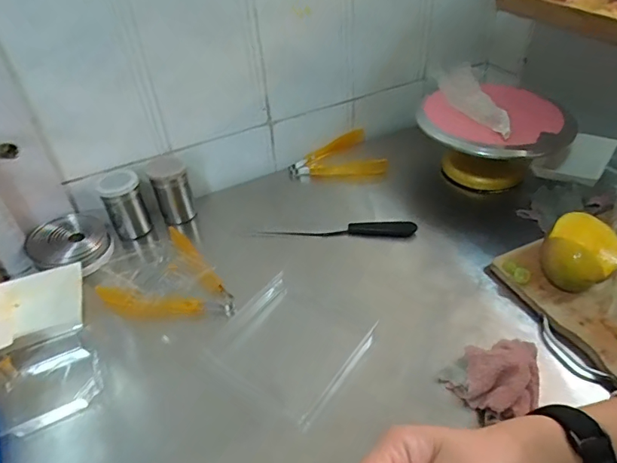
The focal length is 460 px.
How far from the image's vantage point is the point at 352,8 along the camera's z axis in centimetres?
89.9

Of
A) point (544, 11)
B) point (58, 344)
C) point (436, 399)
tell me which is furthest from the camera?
point (544, 11)

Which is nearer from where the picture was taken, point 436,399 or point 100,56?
point 436,399

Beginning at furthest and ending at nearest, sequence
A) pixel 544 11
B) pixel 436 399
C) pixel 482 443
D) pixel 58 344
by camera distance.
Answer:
1. pixel 544 11
2. pixel 58 344
3. pixel 436 399
4. pixel 482 443

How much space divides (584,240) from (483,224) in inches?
8.09

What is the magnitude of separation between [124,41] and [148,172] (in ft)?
0.676

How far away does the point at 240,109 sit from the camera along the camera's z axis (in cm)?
87.8

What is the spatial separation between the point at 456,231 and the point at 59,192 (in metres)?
0.693

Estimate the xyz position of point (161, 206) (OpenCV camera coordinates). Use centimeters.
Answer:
(-26.5, -4.4, 85.5)

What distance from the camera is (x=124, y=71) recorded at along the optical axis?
29.40 inches

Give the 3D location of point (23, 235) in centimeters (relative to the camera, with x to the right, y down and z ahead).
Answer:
(-46.1, 0.7, 78.1)

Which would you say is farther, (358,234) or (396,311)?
(358,234)

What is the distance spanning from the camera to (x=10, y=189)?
2.482 feet

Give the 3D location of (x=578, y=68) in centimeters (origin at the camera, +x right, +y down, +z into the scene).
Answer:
(49.3, -29.8, 81.1)

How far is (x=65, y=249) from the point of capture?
30.62 inches

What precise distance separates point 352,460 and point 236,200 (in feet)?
1.677

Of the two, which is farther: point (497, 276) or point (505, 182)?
point (505, 182)

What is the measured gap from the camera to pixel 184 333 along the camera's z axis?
716 millimetres

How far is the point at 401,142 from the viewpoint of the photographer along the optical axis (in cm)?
95.4

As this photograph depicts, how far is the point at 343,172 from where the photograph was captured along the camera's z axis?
0.946 m

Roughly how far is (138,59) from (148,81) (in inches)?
1.42

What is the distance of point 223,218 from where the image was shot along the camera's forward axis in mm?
870

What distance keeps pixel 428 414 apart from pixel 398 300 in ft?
0.567
